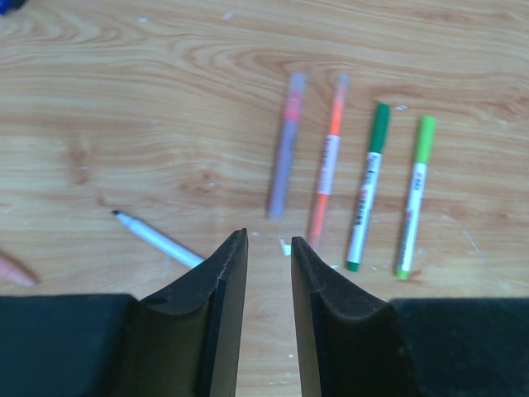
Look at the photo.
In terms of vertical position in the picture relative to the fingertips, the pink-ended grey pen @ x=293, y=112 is further up.
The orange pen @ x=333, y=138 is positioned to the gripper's right.
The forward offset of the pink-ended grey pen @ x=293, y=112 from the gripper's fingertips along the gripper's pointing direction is 13 cm.
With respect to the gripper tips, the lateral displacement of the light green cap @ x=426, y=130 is 13 cm to the right.
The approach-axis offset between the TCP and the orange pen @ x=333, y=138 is 13 cm.
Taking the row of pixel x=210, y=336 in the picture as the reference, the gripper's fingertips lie above it.
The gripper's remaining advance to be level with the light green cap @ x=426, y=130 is 15 cm.
